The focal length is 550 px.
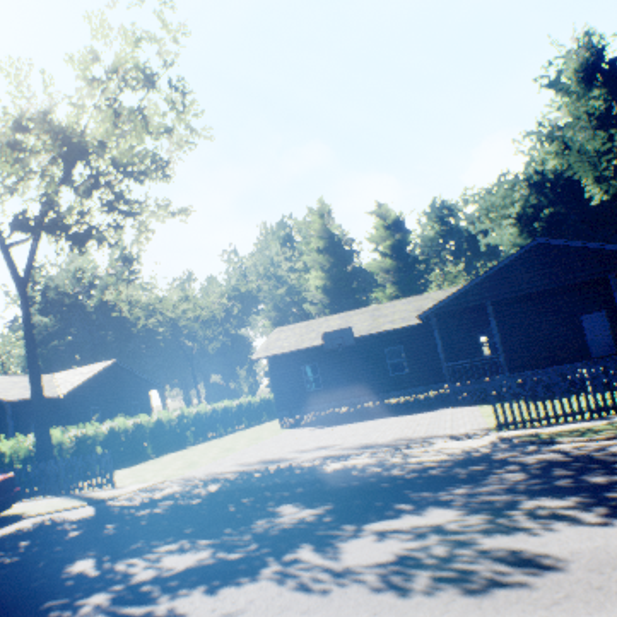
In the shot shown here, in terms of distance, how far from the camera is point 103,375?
37045mm

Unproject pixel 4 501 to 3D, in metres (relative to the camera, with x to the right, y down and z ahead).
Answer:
(-8.72, 5.54, 14.57)

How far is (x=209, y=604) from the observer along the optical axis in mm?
5810

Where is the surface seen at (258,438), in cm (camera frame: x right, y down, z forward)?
(-281, 705, 2916)

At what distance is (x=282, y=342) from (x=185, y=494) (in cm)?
2098

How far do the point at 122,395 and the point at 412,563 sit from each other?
1417 inches

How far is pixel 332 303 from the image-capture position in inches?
2667

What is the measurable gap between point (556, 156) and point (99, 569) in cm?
4351

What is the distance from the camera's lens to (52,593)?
7023mm

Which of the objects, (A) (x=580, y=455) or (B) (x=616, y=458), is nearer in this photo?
(B) (x=616, y=458)

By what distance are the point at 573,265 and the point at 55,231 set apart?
2189cm

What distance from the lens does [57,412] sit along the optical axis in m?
33.0

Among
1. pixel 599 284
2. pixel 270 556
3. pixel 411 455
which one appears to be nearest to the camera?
pixel 270 556

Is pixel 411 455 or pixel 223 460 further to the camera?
pixel 223 460

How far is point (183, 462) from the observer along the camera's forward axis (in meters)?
23.0

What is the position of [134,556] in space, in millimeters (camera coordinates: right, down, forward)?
(-2798, 3955, 8333)

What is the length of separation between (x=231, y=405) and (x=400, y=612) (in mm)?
39808

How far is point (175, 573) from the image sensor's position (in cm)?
710

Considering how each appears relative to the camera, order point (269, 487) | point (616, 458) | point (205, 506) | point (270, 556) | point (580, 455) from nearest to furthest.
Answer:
point (270, 556)
point (616, 458)
point (580, 455)
point (205, 506)
point (269, 487)

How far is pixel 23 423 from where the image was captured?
3353cm

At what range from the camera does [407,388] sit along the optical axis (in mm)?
31570

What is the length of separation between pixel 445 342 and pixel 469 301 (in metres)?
5.41

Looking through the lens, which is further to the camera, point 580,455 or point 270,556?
point 580,455
